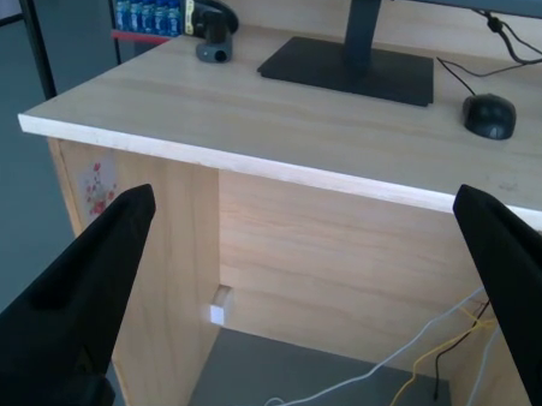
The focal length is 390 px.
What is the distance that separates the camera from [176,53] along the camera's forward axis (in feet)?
1.940

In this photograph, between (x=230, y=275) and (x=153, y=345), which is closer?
(x=153, y=345)

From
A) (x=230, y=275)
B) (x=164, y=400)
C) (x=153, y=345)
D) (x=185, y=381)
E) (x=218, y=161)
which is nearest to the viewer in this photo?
(x=218, y=161)

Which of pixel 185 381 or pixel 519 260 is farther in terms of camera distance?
pixel 185 381

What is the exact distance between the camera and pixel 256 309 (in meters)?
1.211

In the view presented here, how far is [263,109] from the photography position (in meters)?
0.448

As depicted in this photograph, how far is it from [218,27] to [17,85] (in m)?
2.347

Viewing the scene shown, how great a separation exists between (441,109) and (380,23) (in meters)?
0.323

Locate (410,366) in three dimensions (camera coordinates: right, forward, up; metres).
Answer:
(0.422, 1.168, -0.499)

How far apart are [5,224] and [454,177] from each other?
1840 millimetres

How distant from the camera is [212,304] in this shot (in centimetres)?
113.3

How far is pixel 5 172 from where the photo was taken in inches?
74.21

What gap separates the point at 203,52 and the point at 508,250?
0.538m

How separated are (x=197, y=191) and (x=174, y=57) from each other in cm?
33.3

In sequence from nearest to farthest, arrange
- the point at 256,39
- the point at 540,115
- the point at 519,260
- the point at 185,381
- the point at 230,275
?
the point at 519,260, the point at 540,115, the point at 256,39, the point at 185,381, the point at 230,275

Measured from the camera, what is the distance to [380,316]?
3.643ft

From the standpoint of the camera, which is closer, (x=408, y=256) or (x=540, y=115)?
(x=540, y=115)

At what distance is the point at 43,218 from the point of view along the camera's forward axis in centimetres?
168.2

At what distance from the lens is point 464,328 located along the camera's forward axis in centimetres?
102.9

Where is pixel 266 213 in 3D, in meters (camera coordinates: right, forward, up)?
(-0.014, 1.002, -0.028)

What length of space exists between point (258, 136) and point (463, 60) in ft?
1.646

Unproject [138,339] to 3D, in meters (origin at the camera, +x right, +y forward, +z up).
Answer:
(-0.238, 0.699, -0.246)

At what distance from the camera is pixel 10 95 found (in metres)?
2.329
